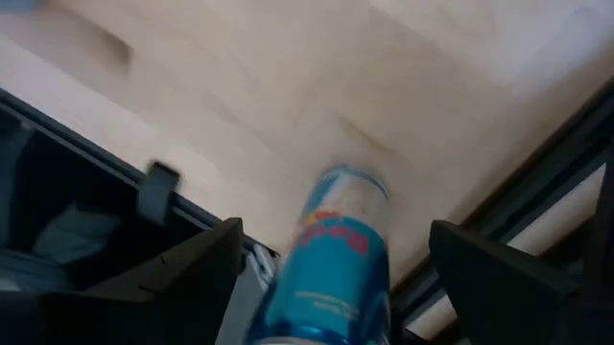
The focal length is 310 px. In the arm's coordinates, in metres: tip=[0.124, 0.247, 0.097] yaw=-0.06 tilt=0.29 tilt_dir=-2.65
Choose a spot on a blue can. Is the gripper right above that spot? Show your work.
Blue can: at (331, 278)
Spot straight below the gripper: (365, 128)
Offset right in the image ≈ -0.003 m
Offset up in the image ≈ -0.033 m
Image right, in the arm's axes = (cos(yaw), sin(yaw)) = (cos(-0.06), sin(-0.06)) = (0.998, -0.060)
Image up, in the arm's axes = (-sin(yaw), cos(yaw)) = (0.060, 0.998)
Move = offset right * image right + offset up * image up = -0.003 * (0.998, -0.060) + (-0.033) * (0.060, 0.998) = (-0.005, -0.033) m
Target = tip + move = (0.124, 0.247) + (-0.005, -0.033) = (0.119, 0.214) m
Length of the move = sqrt((-0.005)^2 + (-0.033)^2) = 0.033 m
Lined up (within 0.02 m)? 0.033 >= 0.02, so no
